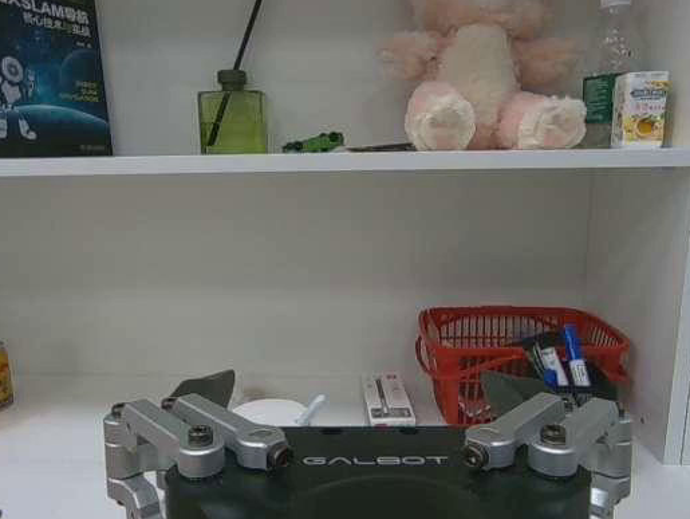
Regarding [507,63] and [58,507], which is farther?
[507,63]

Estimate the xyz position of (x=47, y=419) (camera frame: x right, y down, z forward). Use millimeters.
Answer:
(-401, 215, 696)

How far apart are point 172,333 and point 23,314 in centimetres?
24.6

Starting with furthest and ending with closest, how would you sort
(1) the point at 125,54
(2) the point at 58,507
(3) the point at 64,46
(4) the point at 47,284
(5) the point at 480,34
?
(4) the point at 47,284
(1) the point at 125,54
(3) the point at 64,46
(5) the point at 480,34
(2) the point at 58,507

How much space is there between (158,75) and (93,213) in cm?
23.3

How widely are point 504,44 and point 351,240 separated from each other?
1.090ft

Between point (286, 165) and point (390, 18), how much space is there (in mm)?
330

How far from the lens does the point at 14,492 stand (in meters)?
0.519

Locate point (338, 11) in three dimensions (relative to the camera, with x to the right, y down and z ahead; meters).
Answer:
(-0.009, -0.345, 0.729)

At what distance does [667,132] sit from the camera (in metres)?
0.574

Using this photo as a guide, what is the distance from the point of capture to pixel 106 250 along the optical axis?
31.80 inches

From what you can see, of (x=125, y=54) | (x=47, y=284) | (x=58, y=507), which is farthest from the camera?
(x=47, y=284)

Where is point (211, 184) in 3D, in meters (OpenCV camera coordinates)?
(-0.200, -0.112, 0.783)

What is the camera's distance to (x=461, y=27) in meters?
0.641

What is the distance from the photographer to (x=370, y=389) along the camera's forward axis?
28.93 inches

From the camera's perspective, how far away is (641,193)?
63.3cm

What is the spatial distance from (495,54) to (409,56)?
0.101 m

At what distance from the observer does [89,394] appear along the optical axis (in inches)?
30.28

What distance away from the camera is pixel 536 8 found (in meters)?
0.658

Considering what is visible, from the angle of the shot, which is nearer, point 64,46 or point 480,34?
point 480,34

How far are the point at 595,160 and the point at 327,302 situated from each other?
428 mm

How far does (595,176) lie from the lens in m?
0.754

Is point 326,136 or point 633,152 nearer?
point 633,152
